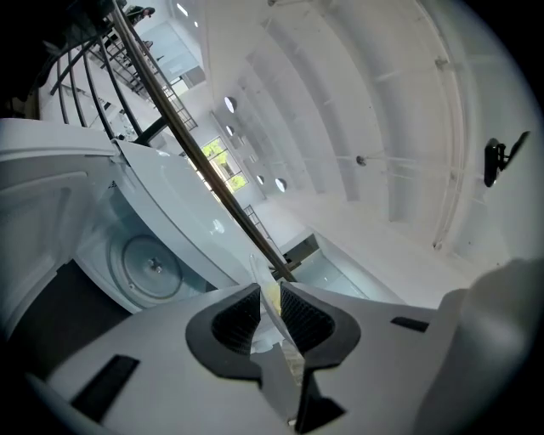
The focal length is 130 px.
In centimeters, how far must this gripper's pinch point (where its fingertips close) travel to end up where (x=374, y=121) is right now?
305.3

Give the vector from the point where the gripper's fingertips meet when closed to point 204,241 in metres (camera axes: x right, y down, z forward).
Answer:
(-0.098, -0.024, 0.054)

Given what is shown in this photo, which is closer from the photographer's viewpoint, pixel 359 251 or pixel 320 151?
pixel 359 251

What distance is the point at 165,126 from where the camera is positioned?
0.491m

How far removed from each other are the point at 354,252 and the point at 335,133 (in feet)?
9.086

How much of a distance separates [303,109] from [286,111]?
0.681 m

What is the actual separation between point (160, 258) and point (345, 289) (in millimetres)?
4538

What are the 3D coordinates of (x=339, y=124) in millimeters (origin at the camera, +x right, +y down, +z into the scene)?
(1541, -2154, 2290)

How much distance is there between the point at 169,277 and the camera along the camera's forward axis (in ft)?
0.863

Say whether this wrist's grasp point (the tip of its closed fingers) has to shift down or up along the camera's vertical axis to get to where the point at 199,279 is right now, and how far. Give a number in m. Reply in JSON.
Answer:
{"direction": "down", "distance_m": 0.132}

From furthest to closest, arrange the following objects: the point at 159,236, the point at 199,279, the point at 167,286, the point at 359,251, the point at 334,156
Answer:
the point at 334,156, the point at 359,251, the point at 199,279, the point at 167,286, the point at 159,236

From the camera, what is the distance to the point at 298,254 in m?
4.507

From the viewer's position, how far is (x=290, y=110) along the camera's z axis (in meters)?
3.035

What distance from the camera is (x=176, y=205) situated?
5.89 inches

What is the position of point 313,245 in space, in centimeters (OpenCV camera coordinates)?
(156.3, 90.8, 456.0)

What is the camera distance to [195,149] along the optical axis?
59.5cm

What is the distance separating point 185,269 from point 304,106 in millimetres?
4006

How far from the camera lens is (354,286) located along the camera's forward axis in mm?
3309

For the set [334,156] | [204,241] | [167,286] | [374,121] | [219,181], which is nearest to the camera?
[204,241]

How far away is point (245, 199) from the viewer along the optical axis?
6.449 metres

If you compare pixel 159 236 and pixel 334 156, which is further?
pixel 334 156

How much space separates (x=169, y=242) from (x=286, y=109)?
447.1cm

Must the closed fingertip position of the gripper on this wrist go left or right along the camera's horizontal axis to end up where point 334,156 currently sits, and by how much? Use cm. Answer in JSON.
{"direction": "right", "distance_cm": 165.1}

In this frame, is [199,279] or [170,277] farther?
[199,279]

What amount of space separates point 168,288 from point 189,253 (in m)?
0.212

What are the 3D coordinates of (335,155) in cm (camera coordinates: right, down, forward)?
(166.4, -166.7, 291.5)

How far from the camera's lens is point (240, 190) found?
20.806 ft
